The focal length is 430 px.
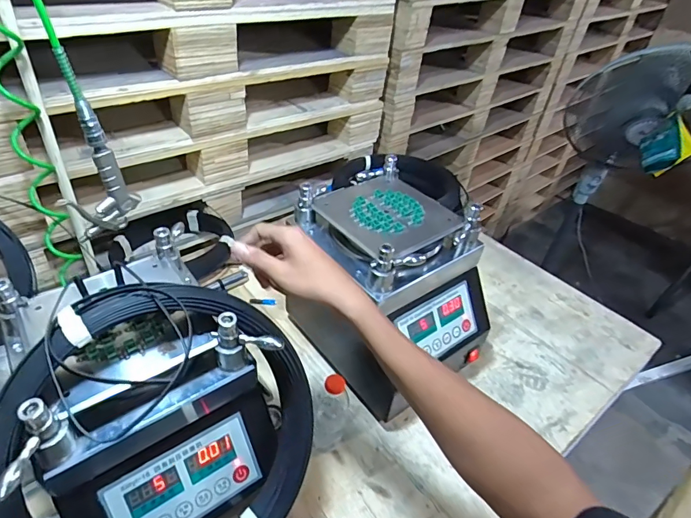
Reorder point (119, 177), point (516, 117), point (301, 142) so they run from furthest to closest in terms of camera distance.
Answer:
point (516, 117), point (301, 142), point (119, 177)

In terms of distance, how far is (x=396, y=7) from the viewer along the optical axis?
3.561 feet

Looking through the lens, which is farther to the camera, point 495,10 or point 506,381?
point 495,10

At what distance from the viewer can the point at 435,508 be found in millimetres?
593

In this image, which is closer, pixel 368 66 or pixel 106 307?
pixel 106 307

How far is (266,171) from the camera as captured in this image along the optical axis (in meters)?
1.073

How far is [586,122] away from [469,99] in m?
0.563

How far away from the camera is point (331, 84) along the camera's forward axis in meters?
1.166

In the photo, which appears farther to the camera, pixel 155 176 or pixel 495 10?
pixel 495 10

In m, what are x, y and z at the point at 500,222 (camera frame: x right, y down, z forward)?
(0.743, -0.178, 2.147)

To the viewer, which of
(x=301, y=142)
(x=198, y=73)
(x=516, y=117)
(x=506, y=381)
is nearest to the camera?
(x=506, y=381)

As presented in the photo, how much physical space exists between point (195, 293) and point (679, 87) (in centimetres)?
135.9

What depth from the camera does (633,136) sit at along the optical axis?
1273 millimetres

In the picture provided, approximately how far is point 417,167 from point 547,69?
87.5 cm

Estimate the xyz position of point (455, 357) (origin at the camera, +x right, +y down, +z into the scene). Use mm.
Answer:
(176, 159, 709)

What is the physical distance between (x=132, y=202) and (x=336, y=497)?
1.625 ft

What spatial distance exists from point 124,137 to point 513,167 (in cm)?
160.0

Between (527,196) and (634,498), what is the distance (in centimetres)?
148.1

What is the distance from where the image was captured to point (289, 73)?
0.964m

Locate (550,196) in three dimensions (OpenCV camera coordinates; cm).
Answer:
(112.2, -34.3, 246.6)

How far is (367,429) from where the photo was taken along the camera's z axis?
2.180ft

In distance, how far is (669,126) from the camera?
1.187m

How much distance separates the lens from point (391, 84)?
47.42 inches
